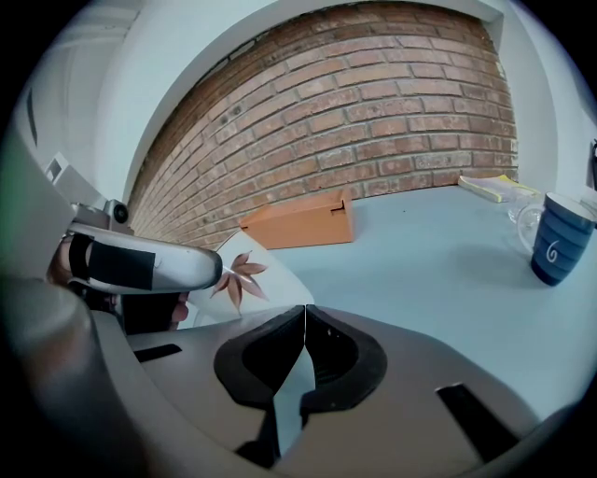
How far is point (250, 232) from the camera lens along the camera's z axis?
0.996 ft

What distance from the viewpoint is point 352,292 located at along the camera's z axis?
156mm

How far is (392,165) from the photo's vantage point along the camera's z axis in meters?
0.357

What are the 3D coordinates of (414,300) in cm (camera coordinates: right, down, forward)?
(11.6, 6.6, 11.6)

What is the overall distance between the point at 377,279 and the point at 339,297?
53mm

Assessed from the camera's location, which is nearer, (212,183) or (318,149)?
(318,149)

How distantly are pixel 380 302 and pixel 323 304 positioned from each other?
6.3cm

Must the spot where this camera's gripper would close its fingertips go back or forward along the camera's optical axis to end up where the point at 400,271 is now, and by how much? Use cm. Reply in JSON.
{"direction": "forward", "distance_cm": 4.8}

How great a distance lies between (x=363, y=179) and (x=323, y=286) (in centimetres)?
36.9

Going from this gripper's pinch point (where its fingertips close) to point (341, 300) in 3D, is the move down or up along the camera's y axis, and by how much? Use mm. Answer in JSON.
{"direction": "down", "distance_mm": 20}

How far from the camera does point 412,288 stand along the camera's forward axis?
12.8cm

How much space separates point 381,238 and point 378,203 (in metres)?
0.180

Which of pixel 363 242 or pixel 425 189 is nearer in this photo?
pixel 363 242

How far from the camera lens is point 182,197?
2.151 feet

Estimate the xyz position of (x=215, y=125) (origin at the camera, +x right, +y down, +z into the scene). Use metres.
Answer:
(-0.343, -0.440, 0.417)

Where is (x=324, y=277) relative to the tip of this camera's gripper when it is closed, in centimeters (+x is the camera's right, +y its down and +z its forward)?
(3.7, 0.4, 8.6)

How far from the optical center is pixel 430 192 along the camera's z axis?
1.024ft

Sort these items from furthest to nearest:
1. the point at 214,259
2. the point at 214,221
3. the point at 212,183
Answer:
1. the point at 214,221
2. the point at 212,183
3. the point at 214,259

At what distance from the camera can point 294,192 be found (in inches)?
19.12

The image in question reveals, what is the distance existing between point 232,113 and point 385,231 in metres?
0.617

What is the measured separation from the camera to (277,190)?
49.9 centimetres

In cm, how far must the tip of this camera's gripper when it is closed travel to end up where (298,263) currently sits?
13.2

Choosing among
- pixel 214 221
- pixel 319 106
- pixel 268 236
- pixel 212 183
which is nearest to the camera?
pixel 268 236

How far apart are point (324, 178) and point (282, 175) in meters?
0.146

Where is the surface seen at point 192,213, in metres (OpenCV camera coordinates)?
(-0.641, -0.138, 0.692)

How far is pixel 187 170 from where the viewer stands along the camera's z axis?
0.555 meters

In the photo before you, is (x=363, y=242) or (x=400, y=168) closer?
(x=363, y=242)
